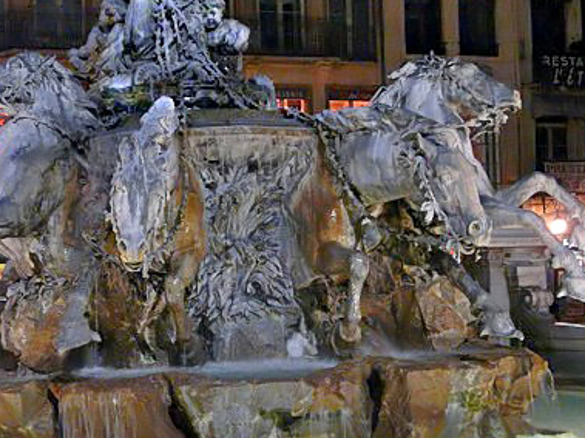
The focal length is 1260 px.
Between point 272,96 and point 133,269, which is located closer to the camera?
point 133,269

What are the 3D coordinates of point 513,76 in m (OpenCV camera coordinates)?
(6.53, -4.23, 38.26)

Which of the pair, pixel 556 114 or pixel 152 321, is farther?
pixel 556 114

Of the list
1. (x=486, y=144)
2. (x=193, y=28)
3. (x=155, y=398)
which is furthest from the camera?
(x=486, y=144)

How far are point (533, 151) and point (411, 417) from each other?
28.7m

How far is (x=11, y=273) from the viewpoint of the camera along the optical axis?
12315mm

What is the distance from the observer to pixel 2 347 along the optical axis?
494 inches

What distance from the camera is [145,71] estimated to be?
508 inches

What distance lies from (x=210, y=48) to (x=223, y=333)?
11.8ft

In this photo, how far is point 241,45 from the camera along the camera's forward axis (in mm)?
13546

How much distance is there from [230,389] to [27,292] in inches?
110

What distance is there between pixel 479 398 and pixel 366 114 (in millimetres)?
2907

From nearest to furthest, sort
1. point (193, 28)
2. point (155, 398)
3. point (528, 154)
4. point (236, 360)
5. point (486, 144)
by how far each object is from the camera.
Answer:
point (155, 398) < point (236, 360) < point (193, 28) < point (486, 144) < point (528, 154)

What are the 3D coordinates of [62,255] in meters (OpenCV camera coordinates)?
(-2.12, 0.33, 11.45)

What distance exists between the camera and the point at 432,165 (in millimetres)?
11749

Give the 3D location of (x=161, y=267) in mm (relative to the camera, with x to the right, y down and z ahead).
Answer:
(-1113, 412, 10608)

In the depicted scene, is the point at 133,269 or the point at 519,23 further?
the point at 519,23

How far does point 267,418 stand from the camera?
9.71m

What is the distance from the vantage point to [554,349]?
1589 centimetres

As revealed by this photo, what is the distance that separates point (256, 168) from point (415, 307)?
2.07 m

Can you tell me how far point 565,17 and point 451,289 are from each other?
2857 centimetres

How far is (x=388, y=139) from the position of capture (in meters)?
11.7

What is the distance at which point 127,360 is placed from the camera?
438 inches
